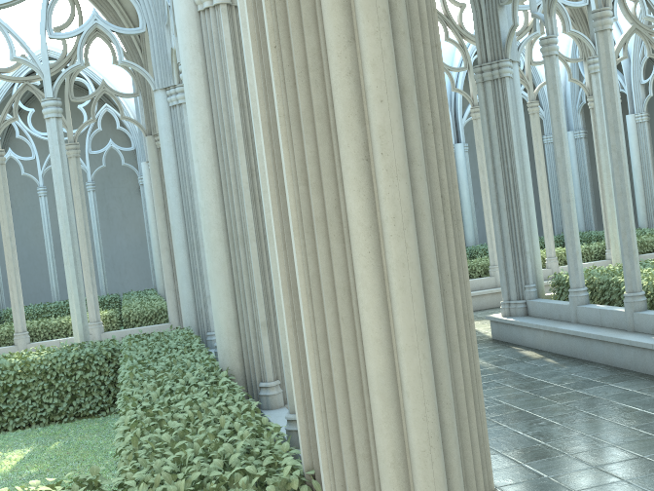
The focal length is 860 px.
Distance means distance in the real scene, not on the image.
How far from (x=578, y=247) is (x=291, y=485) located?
8.19 meters

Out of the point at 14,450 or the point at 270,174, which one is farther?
the point at 14,450

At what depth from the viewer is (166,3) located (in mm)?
10722

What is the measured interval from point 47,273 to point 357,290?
26.1m

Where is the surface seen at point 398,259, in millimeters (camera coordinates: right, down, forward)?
(262, 52, 3147)

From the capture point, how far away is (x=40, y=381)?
1019 centimetres

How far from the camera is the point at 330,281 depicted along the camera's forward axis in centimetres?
331

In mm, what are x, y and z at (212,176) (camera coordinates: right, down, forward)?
(-925, -555, 7012)

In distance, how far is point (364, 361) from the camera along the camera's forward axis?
10.7 feet

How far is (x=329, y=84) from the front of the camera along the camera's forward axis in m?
3.25

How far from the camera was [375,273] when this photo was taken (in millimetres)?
3212

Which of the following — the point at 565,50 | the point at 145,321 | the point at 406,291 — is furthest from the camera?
the point at 565,50

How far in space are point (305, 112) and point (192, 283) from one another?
334 inches

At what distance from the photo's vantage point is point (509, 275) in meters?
12.6

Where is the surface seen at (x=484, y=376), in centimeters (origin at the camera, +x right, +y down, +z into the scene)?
(186, 155, 1018)

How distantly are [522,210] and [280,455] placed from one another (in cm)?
889

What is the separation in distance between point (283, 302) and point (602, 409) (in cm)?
509

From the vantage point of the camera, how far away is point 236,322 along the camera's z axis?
23.1 ft

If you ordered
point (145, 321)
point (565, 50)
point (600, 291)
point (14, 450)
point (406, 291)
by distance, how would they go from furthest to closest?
point (565, 50), point (145, 321), point (600, 291), point (14, 450), point (406, 291)

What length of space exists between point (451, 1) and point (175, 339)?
1061 centimetres

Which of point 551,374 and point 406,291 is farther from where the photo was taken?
point 551,374

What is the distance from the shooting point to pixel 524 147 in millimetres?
12646

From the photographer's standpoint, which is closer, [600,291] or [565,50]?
[600,291]
